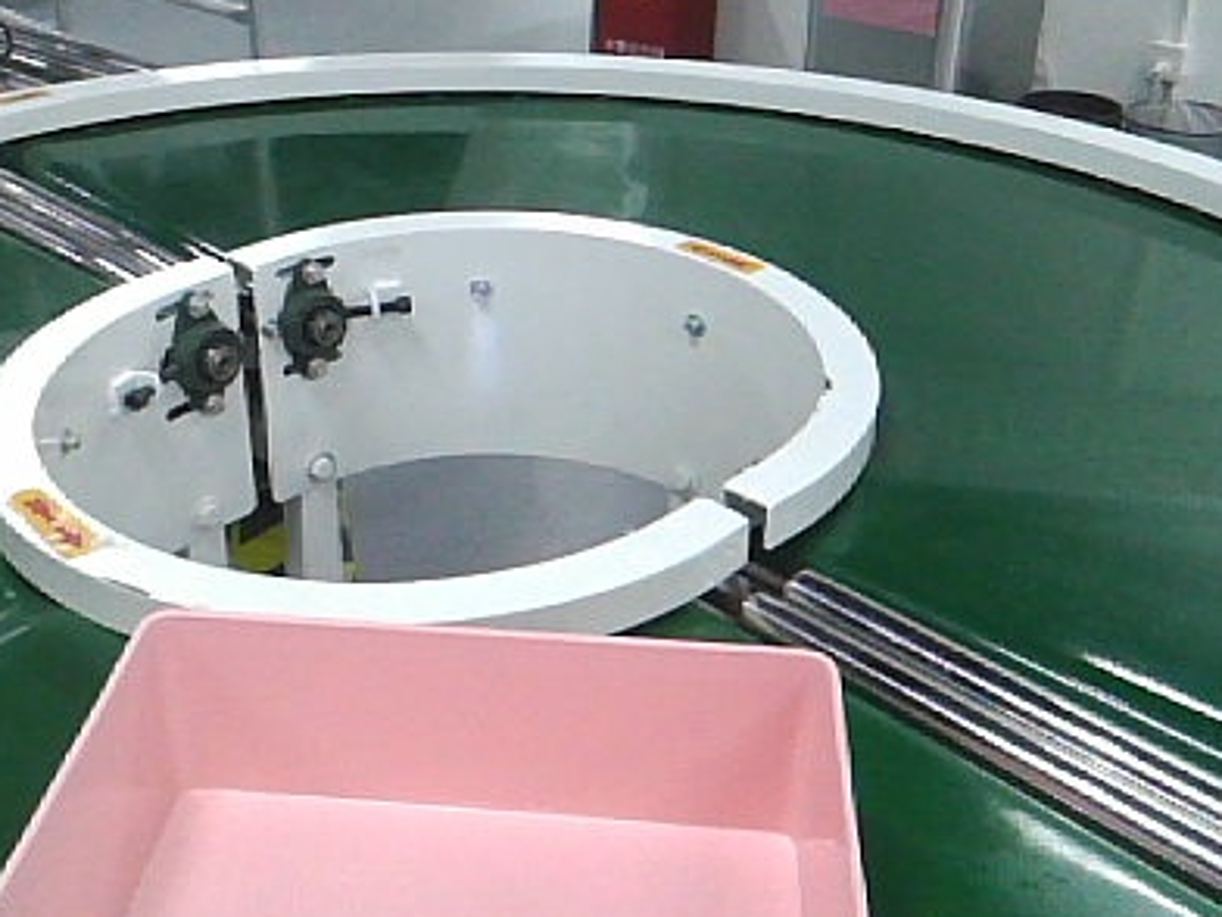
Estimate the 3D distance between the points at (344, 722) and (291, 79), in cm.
119.9
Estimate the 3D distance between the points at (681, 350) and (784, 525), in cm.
39.9
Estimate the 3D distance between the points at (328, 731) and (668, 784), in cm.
16.4
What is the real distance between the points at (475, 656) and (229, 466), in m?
0.648
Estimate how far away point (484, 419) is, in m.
1.427
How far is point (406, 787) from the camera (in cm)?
74.3
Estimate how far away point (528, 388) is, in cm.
140.6
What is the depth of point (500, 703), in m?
0.718
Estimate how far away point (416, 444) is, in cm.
142.8
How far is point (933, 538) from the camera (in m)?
0.973
